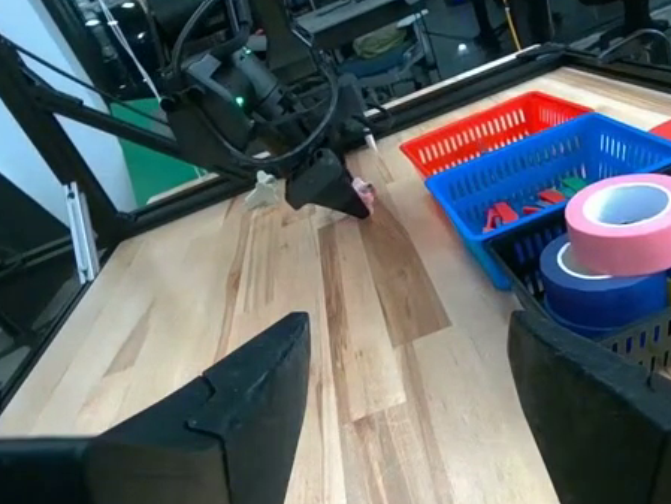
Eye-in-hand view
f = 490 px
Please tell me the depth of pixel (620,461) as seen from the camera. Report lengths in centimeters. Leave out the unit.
6.4
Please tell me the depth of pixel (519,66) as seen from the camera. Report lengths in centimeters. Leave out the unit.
72.5
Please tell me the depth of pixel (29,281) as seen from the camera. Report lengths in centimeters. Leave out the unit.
80.8
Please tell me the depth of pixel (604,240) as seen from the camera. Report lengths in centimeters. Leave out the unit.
22.6
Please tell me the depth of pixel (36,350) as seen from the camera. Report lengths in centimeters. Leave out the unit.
55.6
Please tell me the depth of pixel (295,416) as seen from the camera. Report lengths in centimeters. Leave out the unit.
9.2
